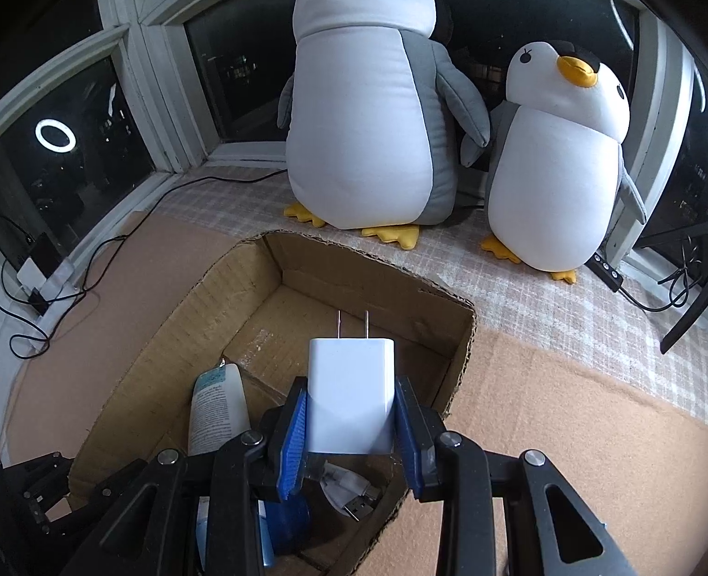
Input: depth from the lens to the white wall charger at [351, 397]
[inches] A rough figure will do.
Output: 4 inches
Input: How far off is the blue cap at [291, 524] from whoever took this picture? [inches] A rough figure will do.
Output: 4 inches
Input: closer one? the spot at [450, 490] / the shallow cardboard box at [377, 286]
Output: the spot at [450, 490]
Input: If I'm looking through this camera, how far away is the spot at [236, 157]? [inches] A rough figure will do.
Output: 17 inches
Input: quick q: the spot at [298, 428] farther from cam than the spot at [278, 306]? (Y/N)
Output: N
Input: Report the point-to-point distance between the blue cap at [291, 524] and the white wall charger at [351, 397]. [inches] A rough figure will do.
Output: 4 inches
